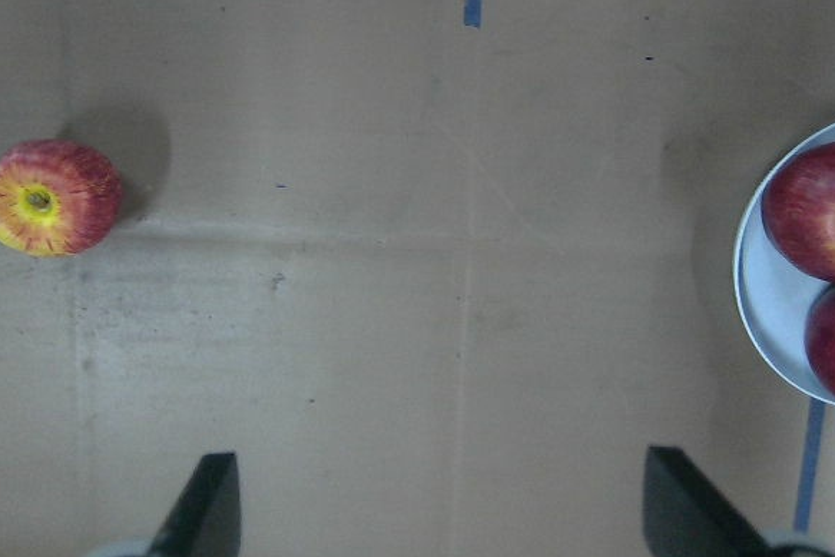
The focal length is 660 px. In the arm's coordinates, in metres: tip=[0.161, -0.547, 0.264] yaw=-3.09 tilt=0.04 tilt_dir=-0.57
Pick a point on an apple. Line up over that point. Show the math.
Apple: pixel (52, 191)
Going straight down, the gripper lands at: (424, 289)
Error right in the picture: about -0.204 m
Error up in the picture: about 0.067 m
Picture right, in the arm's axes = (cos(yaw), sin(yaw)) = (cos(-3.09), sin(-3.09)) = (-0.999, -0.052)
Picture up, in the arm's axes = (-sin(yaw), cos(yaw)) = (0.052, -0.999)
Move = error right * picture right + error up * picture up = -0.204 * (-0.999, -0.052) + 0.067 * (0.052, -0.999) = (0.207, -0.056) m
Target = tip + move = (0.161, -0.547) + (0.207, -0.056) = (0.368, -0.603) m
Distance to move = sqrt(0.207^2 + (-0.056)^2) = 0.214 m
Lined up before moving (within 0.02 m)? 0.214 >= 0.02, so no
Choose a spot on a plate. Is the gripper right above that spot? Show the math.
Plate: pixel (775, 297)
Going straight down, the gripper lands at: (424, 289)
Error right in the picture: about 0.222 m
Error up in the picture: about -0.006 m
Picture right, in the arm's axes = (cos(yaw), sin(yaw)) = (cos(-3.09), sin(-3.09)) = (-0.999, -0.052)
Picture up, in the arm's axes = (-sin(yaw), cos(yaw)) = (0.052, -0.999)
Move = error right * picture right + error up * picture up = 0.222 * (-0.999, -0.052) + (-0.006) * (0.052, -0.999) = (-0.222, -0.006) m
Target = tip + move = (0.161, -0.547) + (-0.222, -0.006) = (-0.061, -0.553) m
Distance to move = sqrt((-0.222)^2 + (-0.006)^2) = 0.222 m
Lined up (within 0.02 m)? 0.222 >= 0.02, so no
